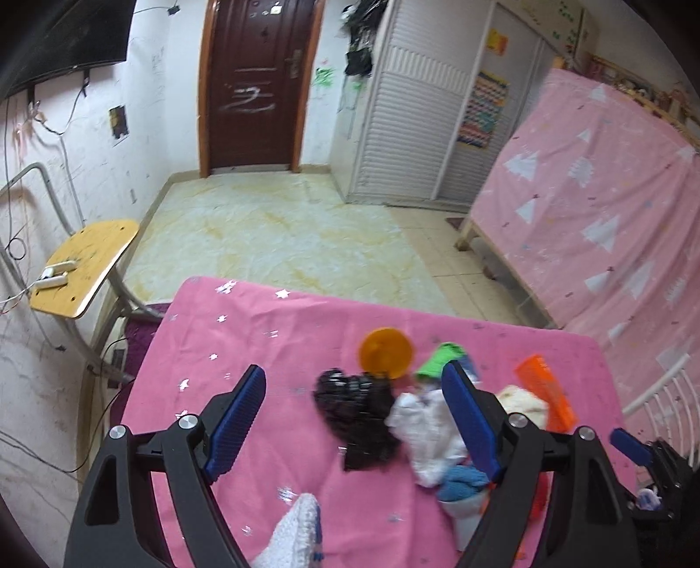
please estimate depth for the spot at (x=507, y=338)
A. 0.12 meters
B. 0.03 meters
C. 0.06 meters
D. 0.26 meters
D
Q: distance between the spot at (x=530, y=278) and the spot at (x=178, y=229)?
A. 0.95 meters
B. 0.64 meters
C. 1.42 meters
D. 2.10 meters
D
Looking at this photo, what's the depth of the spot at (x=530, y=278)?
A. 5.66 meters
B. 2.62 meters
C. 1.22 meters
C
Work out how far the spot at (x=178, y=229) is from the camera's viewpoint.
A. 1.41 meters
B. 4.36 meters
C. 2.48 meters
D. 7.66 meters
A
